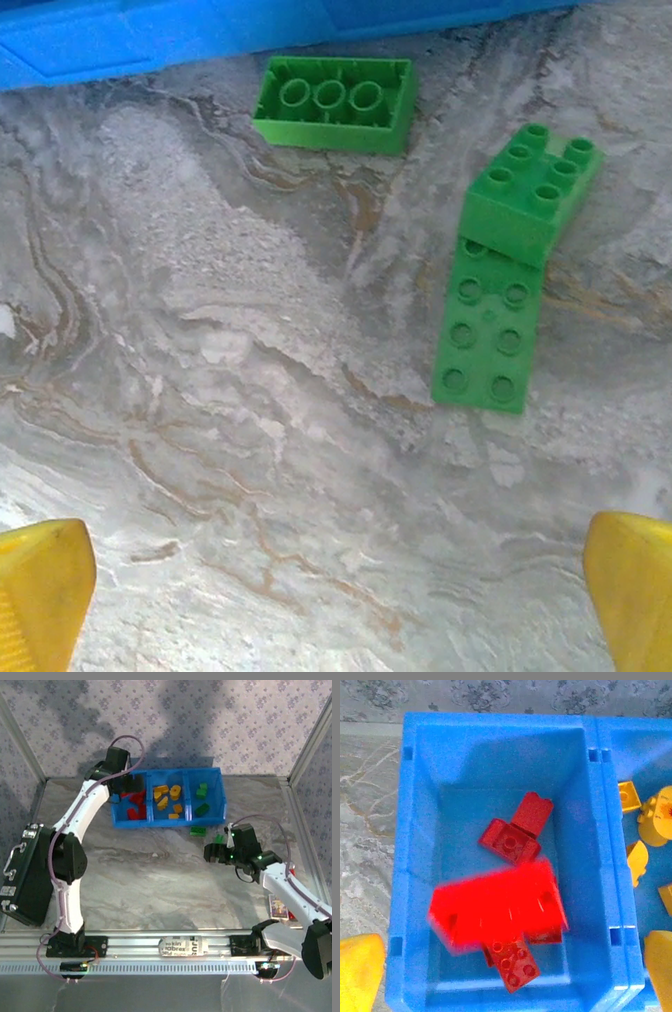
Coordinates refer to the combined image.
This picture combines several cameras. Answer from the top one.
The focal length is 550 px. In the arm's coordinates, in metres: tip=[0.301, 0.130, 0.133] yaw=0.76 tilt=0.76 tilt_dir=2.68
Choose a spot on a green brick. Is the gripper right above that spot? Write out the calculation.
Green brick: pixel (335, 101)
Where the gripper would land: (436, 508)
Gap right in the image ≈ -0.029 m
Gap up in the image ≈ 0.167 m
Image right, in the arm's axes = (cos(yaw), sin(yaw)) = (cos(0.76), sin(0.76)) = (0.725, 0.689)
Image up, in the arm's axes = (-sin(yaw), cos(yaw)) = (-0.689, 0.725)
Move = gap right · image right + gap up · image up = -0.029 · (0.725, 0.689) + 0.167 · (-0.689, 0.725) = (-0.136, 0.101) m
Target = tip + move = (0.301, 0.130) + (-0.136, 0.101) = (0.165, 0.231) m
Distance to move = √((-0.136)² + 0.101²) = 0.169 m
Lined up (within 0.02 m)? 0.169 ≥ 0.02, so no
